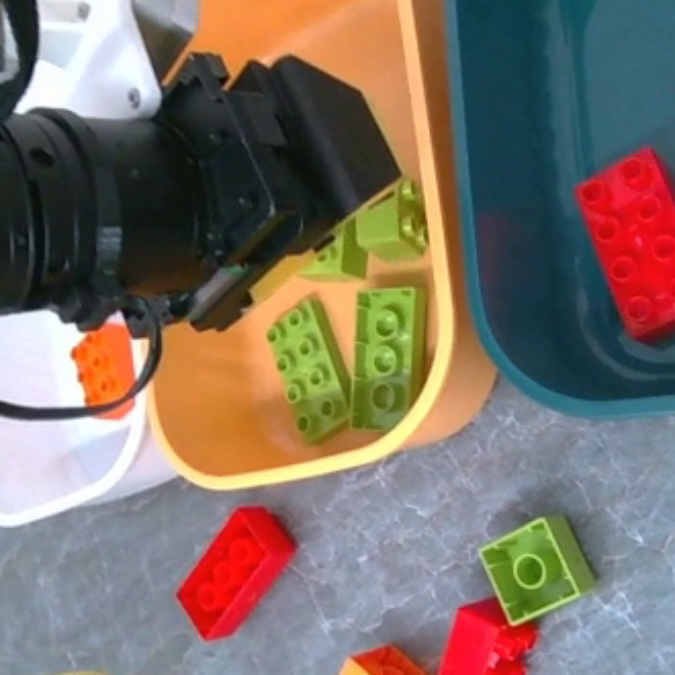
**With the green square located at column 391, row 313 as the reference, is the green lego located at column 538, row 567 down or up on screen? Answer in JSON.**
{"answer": "down"}

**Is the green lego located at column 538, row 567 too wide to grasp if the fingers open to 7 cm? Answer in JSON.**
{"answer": false}

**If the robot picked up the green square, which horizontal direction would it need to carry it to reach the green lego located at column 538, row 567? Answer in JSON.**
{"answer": "right"}

